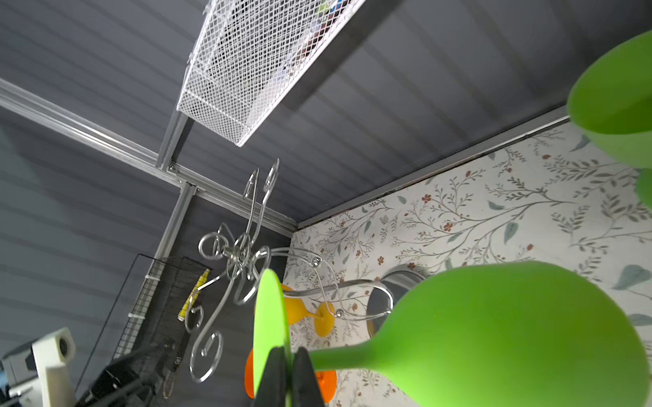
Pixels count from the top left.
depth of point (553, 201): 15.7 inches
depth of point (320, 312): 25.8 inches
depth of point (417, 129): 21.0 inches
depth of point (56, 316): 20.3 inches
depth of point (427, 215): 21.2 inches
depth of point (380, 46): 15.9 inches
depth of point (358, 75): 17.6 inches
